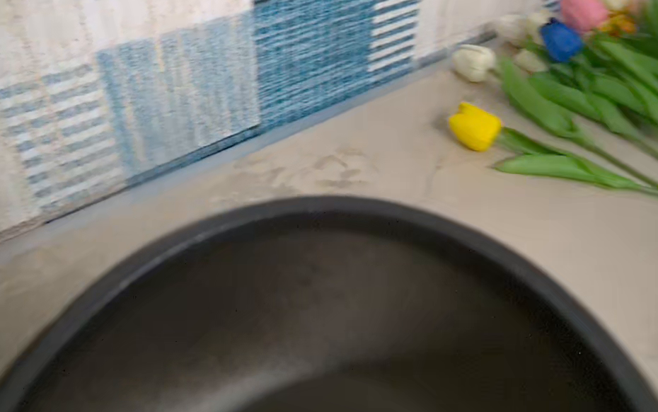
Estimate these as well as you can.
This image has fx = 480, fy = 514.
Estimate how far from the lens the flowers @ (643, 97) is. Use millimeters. 458
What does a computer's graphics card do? It processes and produces the images shown on the screen.
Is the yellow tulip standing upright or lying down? Lying down
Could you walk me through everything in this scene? A large, dark round pan or bowl fills the foreground, sitting on a beige countertop with a slightly marbled look. Behind it is a wall with blue and white patterned panels, some striped and some solid blue. At the upper right, tulips in yellow, white, blue and pink lie on the counter with their green leaves.
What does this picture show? It shows a dark round pan or bowl on a beige counter, with colorful tulips lying nearby and a blue and white patterned wall behind.
